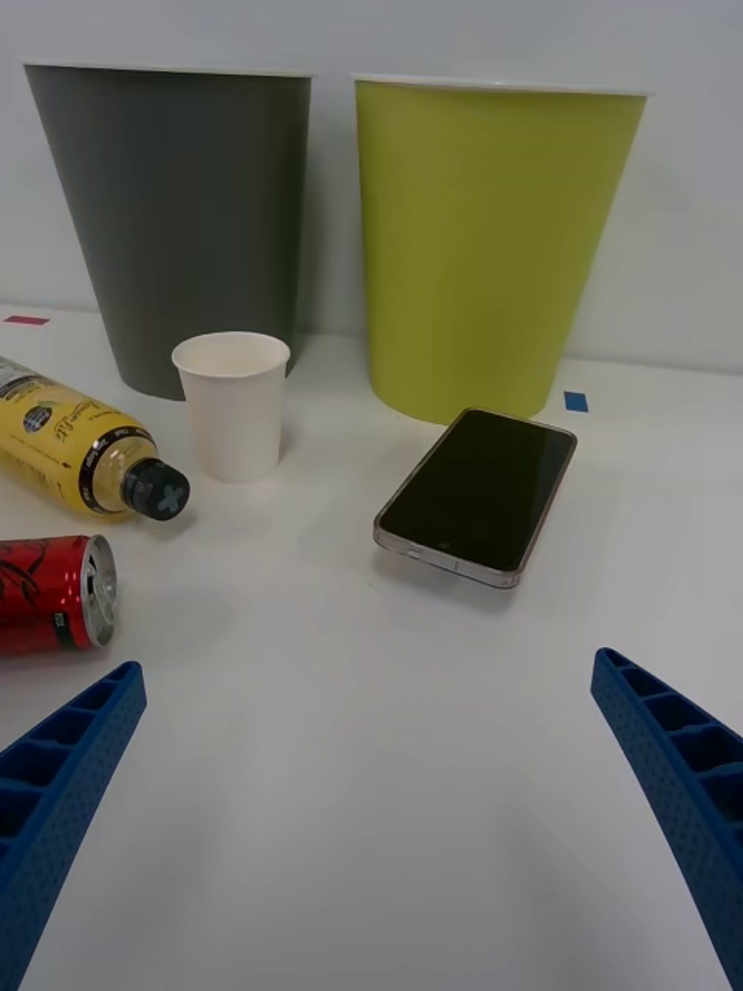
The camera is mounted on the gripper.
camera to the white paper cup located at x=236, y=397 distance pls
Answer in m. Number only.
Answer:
0.361
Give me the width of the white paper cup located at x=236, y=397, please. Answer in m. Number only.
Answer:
0.060
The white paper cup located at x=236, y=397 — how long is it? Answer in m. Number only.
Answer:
0.098
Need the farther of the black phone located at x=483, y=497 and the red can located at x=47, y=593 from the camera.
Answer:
black phone
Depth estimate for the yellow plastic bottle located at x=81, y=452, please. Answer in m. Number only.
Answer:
0.333
